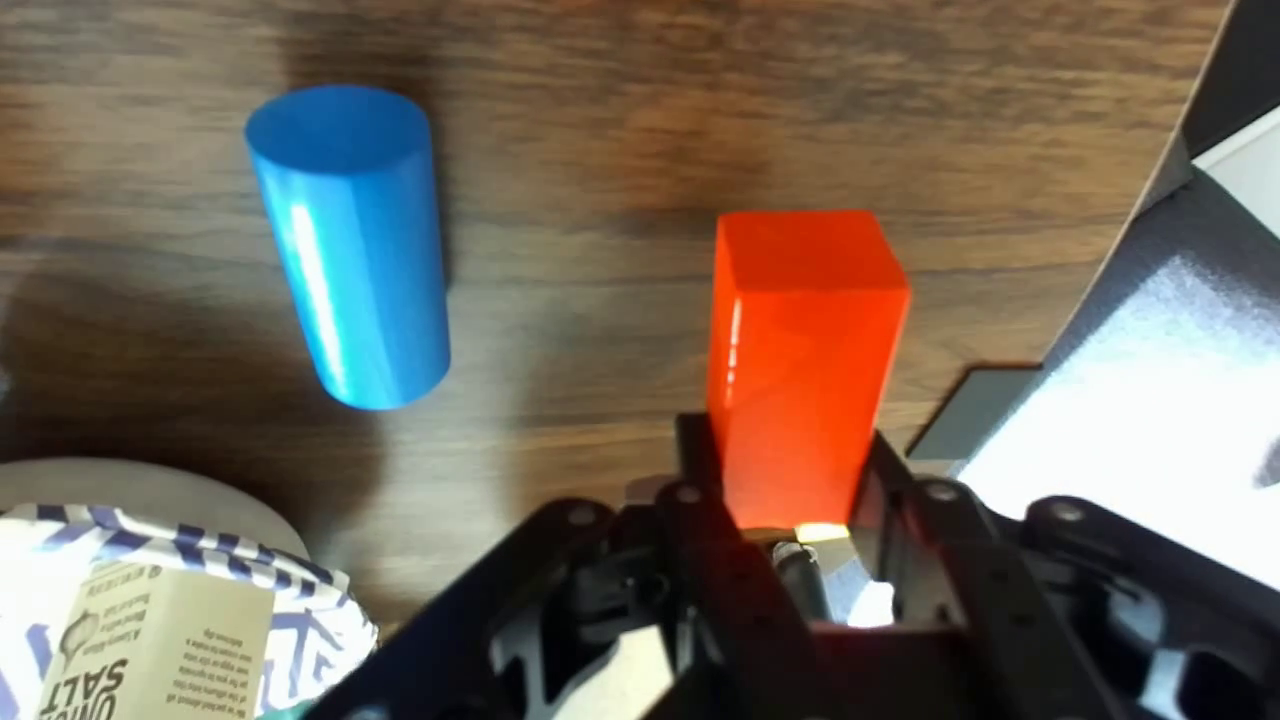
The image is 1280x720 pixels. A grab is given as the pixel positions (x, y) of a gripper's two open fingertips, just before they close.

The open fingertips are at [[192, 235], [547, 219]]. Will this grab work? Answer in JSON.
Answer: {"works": true}

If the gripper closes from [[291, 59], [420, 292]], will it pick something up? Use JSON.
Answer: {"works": false, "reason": "finger_hits_object"}

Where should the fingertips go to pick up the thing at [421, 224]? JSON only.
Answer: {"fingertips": [[245, 238], [500, 235]]}

